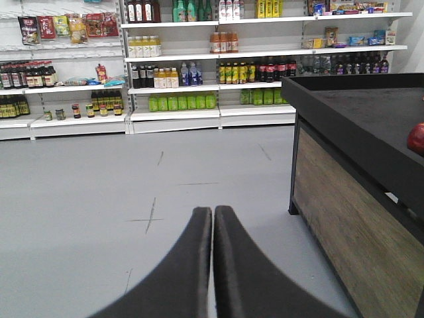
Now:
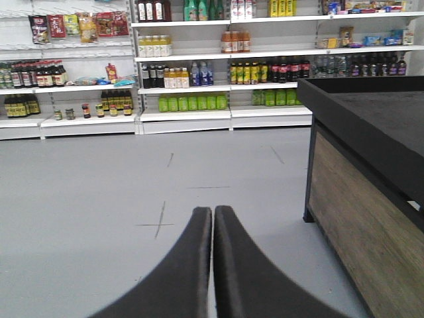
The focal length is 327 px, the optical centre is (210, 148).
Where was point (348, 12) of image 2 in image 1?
[332, 13]
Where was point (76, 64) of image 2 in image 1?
[66, 65]
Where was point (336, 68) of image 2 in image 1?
[321, 68]
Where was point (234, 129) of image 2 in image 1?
[223, 128]
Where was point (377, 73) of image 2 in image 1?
[360, 72]
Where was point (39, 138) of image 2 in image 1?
[29, 138]
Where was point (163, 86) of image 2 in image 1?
[153, 86]
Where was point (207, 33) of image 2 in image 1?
[195, 34]
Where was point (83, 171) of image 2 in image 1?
[74, 170]
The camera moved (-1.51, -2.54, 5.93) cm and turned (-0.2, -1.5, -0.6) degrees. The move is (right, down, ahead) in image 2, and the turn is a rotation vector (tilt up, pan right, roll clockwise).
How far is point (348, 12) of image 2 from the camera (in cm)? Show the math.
Match in image 1: (332, 13)
Lens distortion: small
Without the rotation = (332, 13) rotated by (0.2, 1.5, 0.6) degrees = (343, 12)
Shift in x = 343 - 348 = -5 px, too small to triangulate
Depth ≈ 292.6 cm
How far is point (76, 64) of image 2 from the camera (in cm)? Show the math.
Match in image 1: (66, 65)
Lens distortion: small
Without the rotation = (66, 65) rotated by (0.2, 1.5, 0.6) degrees = (77, 63)
Shift in x = 77 - 76 = 1 px, too small to triangulate
Depth ≈ 322.6 cm
